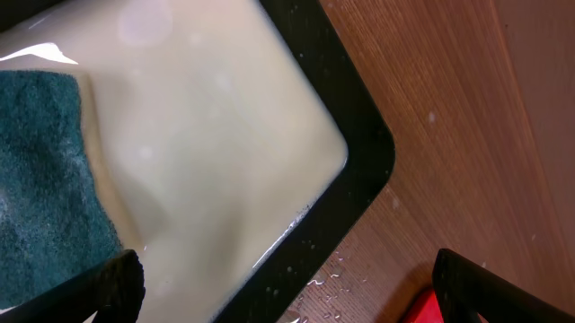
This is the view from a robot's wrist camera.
1. how far do the fingers have to go forward to get to the sponge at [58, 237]
(A) 1 in
(B) 2 in
A
2. Which way should the end effector shift to line up with the sponge, left or right?
(A) right
(B) left
B
